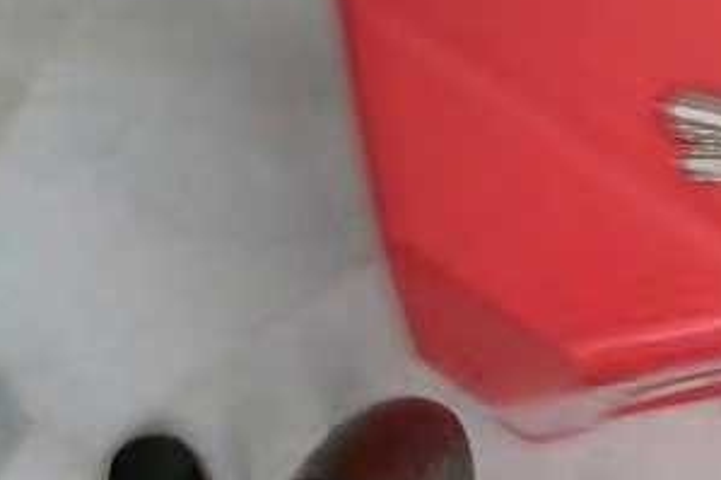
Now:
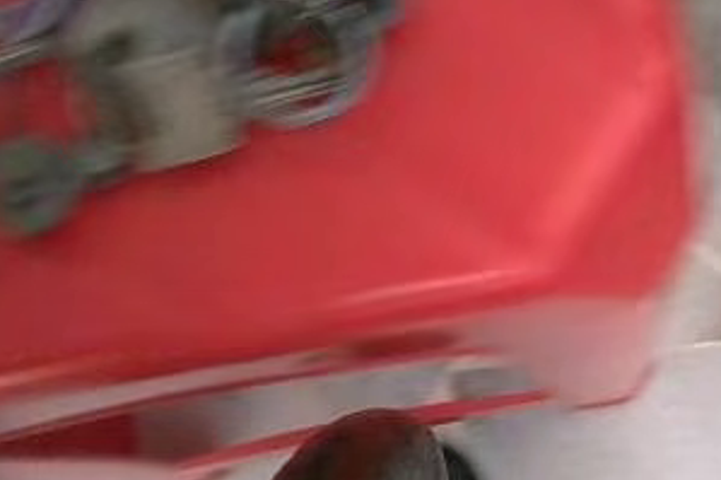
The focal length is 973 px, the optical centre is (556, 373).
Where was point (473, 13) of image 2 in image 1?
out of view
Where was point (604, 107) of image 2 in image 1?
out of view
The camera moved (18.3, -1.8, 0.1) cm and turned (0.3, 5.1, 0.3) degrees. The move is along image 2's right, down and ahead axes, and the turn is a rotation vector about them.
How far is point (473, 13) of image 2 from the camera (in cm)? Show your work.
Same point in image 1: out of view, so can't triangulate
Estimated depth: about 20.3 cm
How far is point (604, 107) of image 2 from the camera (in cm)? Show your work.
Same point in image 1: out of view, so can't triangulate
Estimated depth: about 20.5 cm
